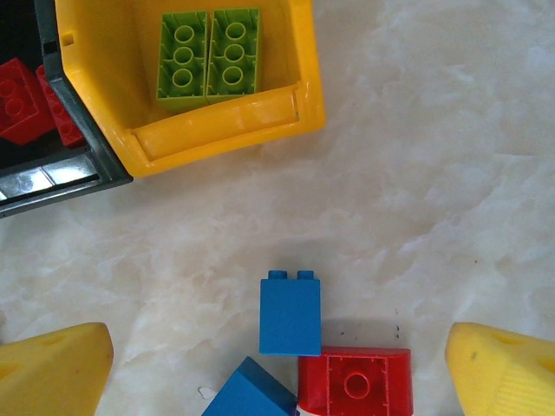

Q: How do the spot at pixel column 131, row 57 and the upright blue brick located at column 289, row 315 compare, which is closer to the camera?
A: upright blue brick located at column 289, row 315
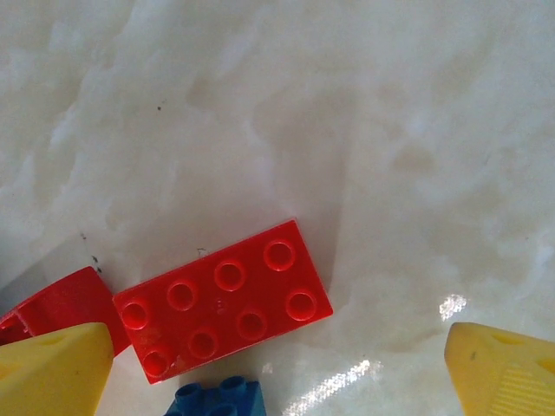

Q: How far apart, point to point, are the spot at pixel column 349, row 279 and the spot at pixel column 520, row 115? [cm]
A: 8.1
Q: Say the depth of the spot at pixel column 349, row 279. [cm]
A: 12.2
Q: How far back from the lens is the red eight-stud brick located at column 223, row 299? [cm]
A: 10.3
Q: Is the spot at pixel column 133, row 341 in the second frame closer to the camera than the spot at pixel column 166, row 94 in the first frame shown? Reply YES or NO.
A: YES
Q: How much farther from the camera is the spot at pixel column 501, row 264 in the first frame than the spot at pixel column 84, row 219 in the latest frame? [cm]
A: 7.3
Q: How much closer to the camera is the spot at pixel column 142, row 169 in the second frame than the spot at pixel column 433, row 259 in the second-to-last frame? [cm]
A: 8.0
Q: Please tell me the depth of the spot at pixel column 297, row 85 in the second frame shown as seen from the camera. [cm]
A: 12.0
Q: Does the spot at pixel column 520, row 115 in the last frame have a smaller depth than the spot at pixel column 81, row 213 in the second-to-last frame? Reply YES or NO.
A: YES
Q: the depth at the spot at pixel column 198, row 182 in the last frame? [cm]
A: 12.4
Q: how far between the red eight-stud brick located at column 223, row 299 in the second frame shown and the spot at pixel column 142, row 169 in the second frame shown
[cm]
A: 5.8
